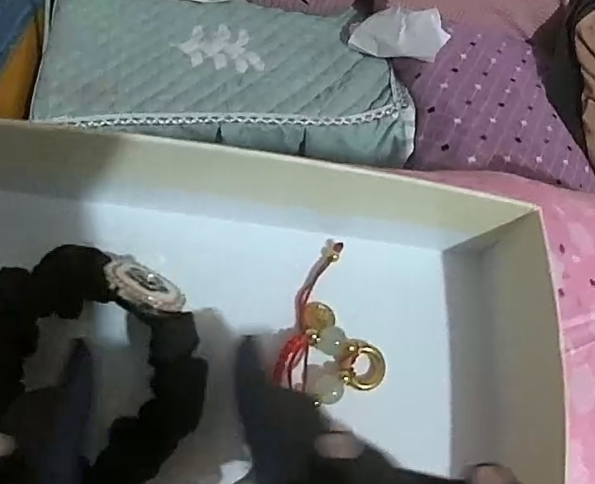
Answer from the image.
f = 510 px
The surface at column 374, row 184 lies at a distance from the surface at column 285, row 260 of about 3.5 centimeters.
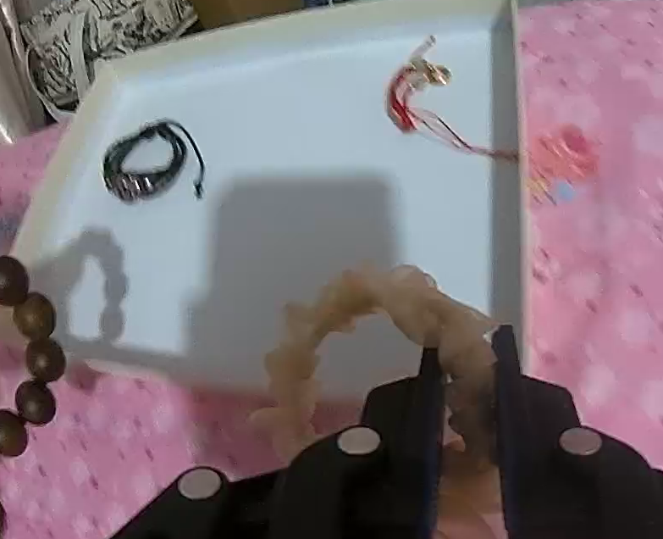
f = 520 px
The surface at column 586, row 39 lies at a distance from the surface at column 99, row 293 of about 34.1 centimeters.
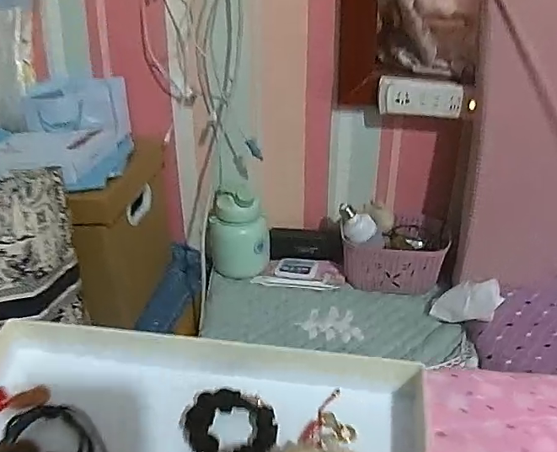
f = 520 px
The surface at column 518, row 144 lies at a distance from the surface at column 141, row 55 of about 66.2 centimeters.
